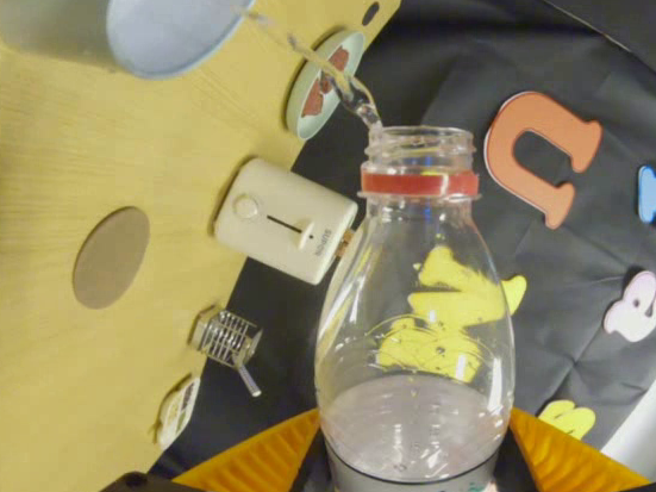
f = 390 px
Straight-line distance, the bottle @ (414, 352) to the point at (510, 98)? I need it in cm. 92.1
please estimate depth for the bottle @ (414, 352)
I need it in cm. 8.9
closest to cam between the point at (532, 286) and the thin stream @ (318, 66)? thin stream @ (318, 66)
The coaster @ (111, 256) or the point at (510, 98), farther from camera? point at (510, 98)
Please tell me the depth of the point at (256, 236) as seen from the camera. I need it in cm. 48.6
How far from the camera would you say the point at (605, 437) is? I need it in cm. 101.1
